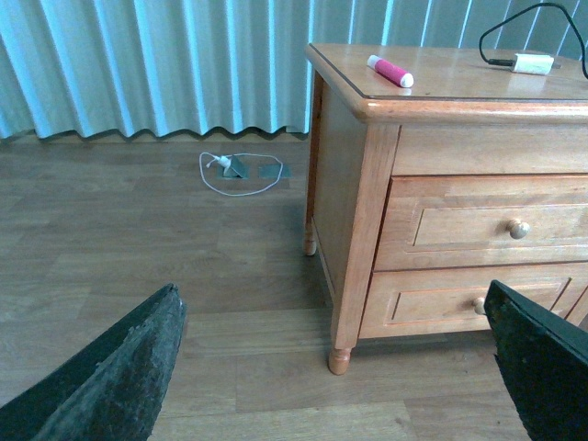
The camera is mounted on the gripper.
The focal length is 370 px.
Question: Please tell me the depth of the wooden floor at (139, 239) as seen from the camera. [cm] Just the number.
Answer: 100.8

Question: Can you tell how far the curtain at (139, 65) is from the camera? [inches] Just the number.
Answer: 55.4

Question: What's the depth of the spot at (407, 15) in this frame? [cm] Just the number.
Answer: 137.1

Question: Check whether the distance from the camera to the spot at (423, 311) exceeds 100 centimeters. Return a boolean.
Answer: false

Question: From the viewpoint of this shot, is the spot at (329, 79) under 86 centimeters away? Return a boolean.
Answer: true

